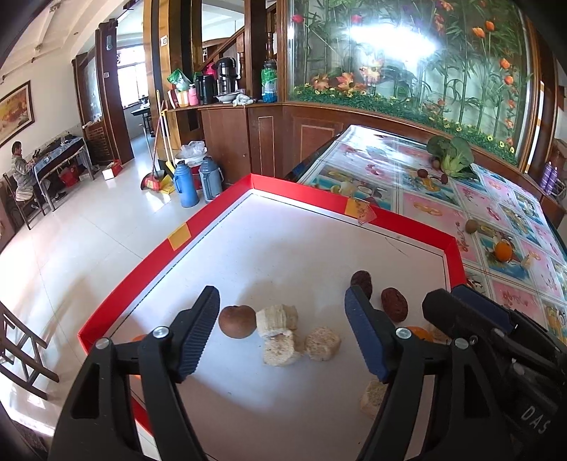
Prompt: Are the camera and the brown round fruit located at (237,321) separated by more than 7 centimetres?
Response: yes

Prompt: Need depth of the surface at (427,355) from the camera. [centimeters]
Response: 6.0 centimetres

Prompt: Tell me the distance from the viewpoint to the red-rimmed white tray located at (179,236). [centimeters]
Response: 18.7 centimetres

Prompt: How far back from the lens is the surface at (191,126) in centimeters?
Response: 174.3 centimetres

